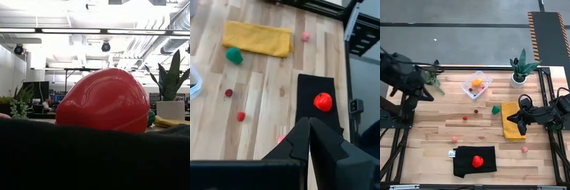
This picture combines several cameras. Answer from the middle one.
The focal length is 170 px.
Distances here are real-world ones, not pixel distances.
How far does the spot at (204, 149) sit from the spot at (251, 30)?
about 41.9cm

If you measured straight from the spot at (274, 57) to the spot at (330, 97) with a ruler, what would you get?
about 24.2cm

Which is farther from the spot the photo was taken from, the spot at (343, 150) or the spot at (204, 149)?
the spot at (204, 149)

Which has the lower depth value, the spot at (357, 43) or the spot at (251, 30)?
the spot at (251, 30)

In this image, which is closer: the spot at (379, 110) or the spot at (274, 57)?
the spot at (274, 57)

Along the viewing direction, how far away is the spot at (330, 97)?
about 55.0cm

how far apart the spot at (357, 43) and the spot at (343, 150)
about 94.5cm

